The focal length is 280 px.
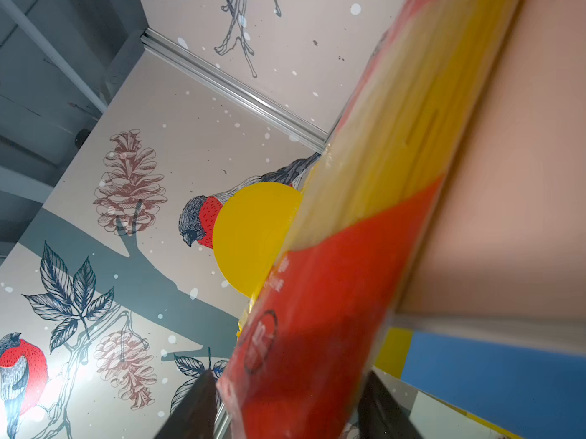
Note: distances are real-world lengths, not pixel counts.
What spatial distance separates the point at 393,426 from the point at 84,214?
0.769 m

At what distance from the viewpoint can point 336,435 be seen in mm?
78

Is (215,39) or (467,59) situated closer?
(467,59)

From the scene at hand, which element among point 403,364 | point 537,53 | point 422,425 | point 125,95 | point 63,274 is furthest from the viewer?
point 125,95

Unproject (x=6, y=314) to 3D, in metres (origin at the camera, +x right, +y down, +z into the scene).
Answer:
(-0.615, 0.191, 0.586)

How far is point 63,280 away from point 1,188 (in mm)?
2236

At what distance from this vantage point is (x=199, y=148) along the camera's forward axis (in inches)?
27.74

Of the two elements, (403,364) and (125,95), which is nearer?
(403,364)

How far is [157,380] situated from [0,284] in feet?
1.281

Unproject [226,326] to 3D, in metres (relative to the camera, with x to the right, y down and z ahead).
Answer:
(-0.158, 0.234, 0.655)

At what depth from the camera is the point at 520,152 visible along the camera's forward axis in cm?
6.7

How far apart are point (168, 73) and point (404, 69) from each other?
2.566 ft

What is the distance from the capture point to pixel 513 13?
0.298ft

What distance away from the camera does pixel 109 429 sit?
58.5 centimetres

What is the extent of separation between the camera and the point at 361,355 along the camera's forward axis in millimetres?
79

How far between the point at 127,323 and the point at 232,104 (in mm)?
553

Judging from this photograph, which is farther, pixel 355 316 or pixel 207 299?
pixel 207 299

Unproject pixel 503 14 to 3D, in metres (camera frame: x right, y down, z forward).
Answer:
(0.064, -0.058, 0.088)

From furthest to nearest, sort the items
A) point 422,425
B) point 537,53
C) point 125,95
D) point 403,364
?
point 125,95, point 422,425, point 403,364, point 537,53

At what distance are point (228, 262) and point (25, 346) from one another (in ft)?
1.683

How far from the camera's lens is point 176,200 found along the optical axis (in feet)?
2.229

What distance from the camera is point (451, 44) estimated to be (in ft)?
0.281

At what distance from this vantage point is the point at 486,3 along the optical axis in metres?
0.087
